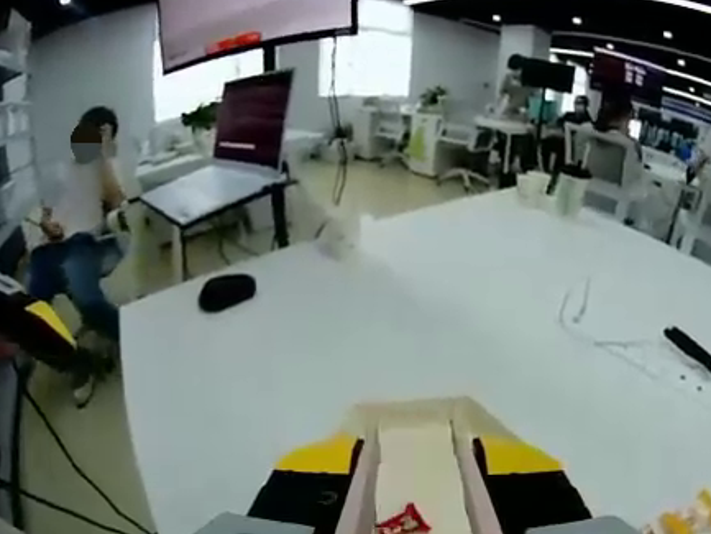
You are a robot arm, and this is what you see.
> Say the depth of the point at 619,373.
34.1cm
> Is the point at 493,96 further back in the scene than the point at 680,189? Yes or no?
Yes
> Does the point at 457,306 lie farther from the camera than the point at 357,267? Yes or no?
No
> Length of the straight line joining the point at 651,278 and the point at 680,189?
199.6cm
